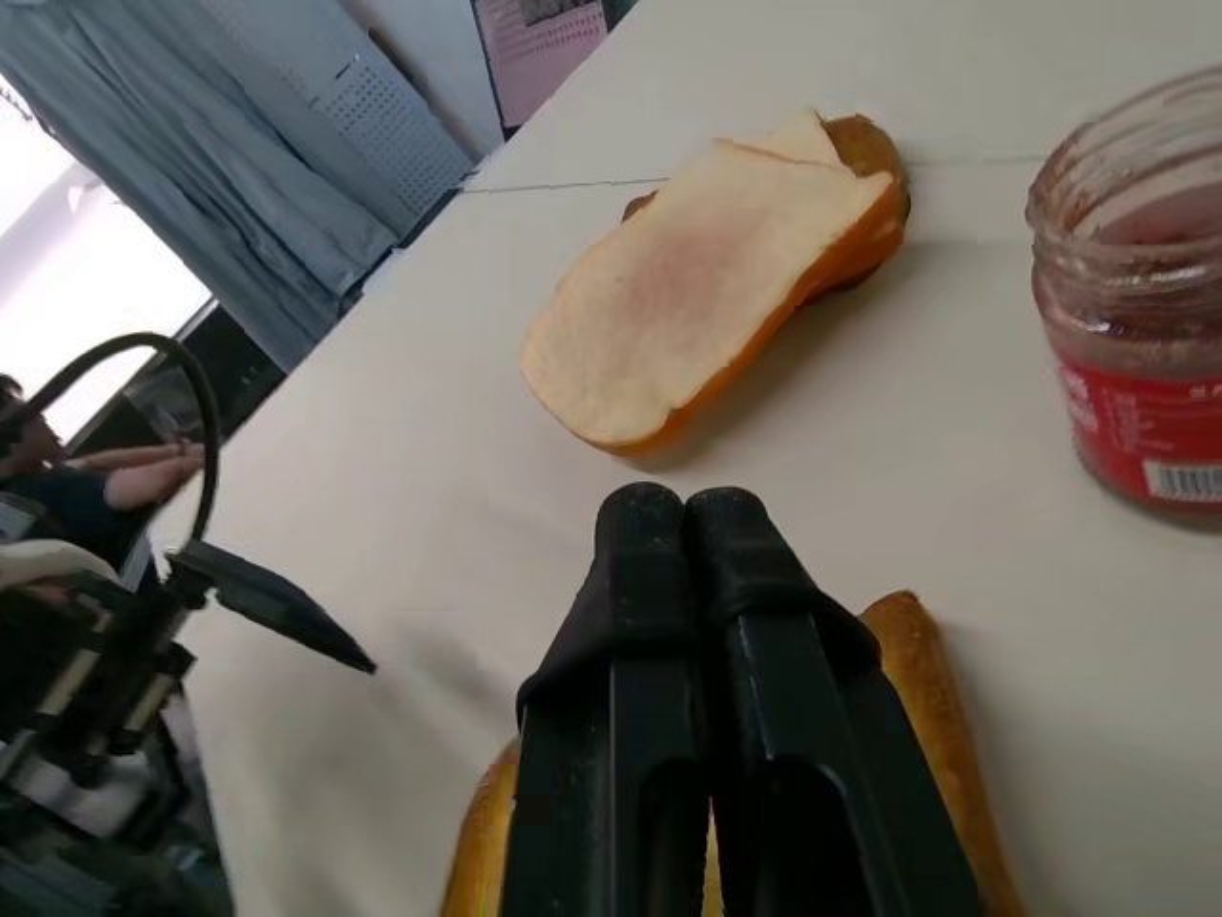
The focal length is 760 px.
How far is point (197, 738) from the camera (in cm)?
37.2
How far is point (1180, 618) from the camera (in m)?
0.166
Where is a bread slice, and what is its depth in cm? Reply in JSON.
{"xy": [673, 304], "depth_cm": 29.2}
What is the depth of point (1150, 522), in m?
0.181
